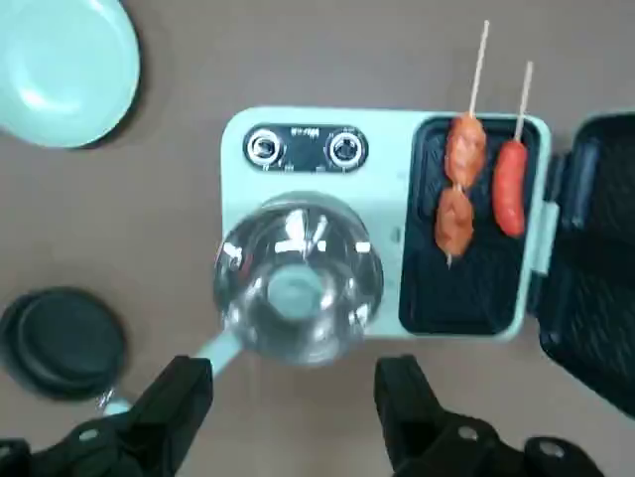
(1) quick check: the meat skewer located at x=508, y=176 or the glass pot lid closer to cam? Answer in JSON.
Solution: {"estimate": "glass pot lid"}
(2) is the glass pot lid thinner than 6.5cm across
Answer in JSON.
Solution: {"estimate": false}
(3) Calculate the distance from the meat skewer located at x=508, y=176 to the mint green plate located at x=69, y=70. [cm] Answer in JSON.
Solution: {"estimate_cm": 50.5}
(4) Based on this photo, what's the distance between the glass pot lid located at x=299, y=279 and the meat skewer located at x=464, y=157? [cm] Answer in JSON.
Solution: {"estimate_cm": 21.5}
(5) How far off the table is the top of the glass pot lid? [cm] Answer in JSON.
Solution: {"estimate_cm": 17.0}
